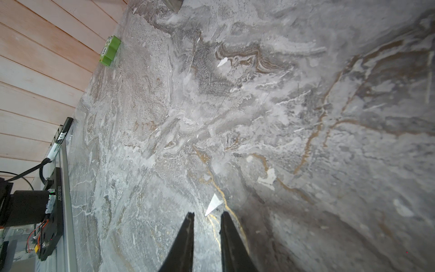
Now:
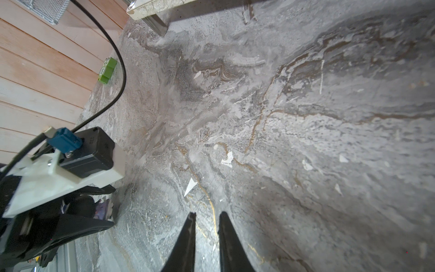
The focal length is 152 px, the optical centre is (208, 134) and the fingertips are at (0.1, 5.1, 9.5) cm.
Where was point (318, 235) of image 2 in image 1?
out of view
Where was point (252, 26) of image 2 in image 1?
[304, 0]
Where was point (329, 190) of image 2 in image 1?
out of view
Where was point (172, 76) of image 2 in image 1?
[188, 62]
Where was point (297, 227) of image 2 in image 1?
out of view
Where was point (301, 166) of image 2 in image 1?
[392, 209]
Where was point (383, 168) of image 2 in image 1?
out of view
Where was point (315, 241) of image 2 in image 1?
out of view
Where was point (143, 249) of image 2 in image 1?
[152, 269]
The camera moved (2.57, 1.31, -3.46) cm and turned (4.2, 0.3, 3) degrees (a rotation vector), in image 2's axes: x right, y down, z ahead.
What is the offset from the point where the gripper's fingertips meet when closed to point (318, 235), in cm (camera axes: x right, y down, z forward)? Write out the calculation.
In image 1: out of view, so can't triangulate
Depth ≈ 9.1 cm
Right of the camera ≈ 6.6 cm
Down from the camera ≈ 5.7 cm
Offset = (right, down, depth) - fingertips = (6.6, 5.7, 9.1) - (0.1, 5.1, 9.5) = (6.5, 0.6, -0.4) cm
If I closed now, would that point be between the fingertips? no
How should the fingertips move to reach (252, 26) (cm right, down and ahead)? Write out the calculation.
In image 1: (304, 0)
Lens distortion: small
Corrected for the turn = (304, 0) rotated by (-4.2, -0.3, -3) degrees = (291, 15)
Shift in x = 291 - 252 = 39 px
Pixels from centre = 291 - 208 = 83 px
Depth = (focal length * move right - pixels from centre * move ahead) / shift = (152 * 2.57 - 83 * (-3.46)) / 39 = (390.64 - (-287.18)) / 39 = 677.82 / 39 = 17.4 cm
Right of the camera ≈ 5.1 cm
Down from the camera ≈ -11.5 cm
Offset = (right, down, depth) - fingertips = (5.1, -11.5, 17.4) - (0.1, 5.1, 9.5) = (5.0, -16.6, 7.9) cm
If I closed now, would that point be between the fingertips? no
